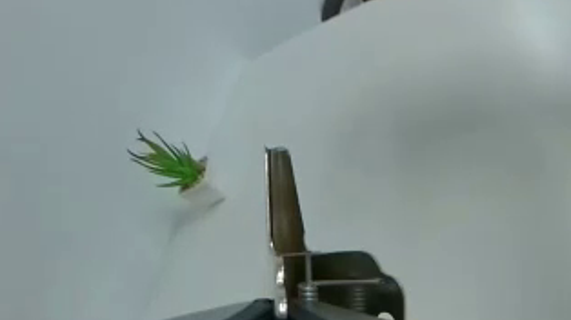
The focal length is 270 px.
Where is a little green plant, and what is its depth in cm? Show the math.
Location: (173, 164)
Opposite edges: (139, 135), (194, 185)
Size in pixels = sqrt((194 - 139)^2 + (185 - 135)^2) = 74 px
True size: about 9.1 cm
Depth = focal length * true size / size in pixels = 270 * 9.1 / 74 = 33.2 cm
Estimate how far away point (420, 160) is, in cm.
20.8
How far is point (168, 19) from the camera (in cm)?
44.9
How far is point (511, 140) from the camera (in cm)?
16.5
